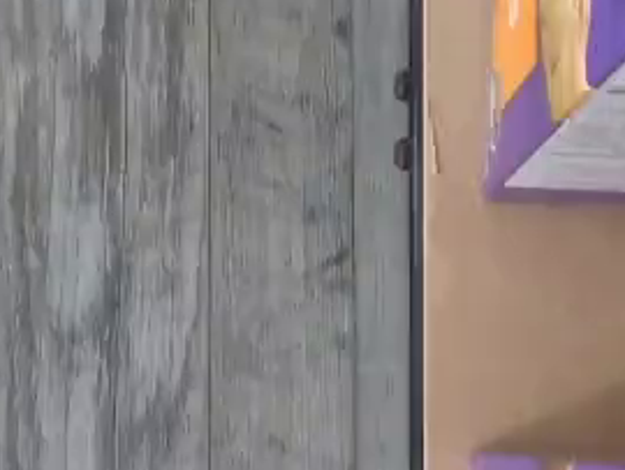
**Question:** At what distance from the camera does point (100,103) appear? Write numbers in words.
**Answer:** Eighteen inches.

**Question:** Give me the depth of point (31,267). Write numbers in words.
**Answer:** Eighteen inches.

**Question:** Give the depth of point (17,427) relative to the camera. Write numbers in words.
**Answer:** Eighteen inches.

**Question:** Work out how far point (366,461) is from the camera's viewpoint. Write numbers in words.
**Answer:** Eighteen inches.

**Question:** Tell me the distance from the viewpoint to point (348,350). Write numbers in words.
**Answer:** Eighteen inches.

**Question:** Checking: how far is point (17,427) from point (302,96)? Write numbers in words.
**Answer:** Six inches.

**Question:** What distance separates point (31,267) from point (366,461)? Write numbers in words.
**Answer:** Five inches.

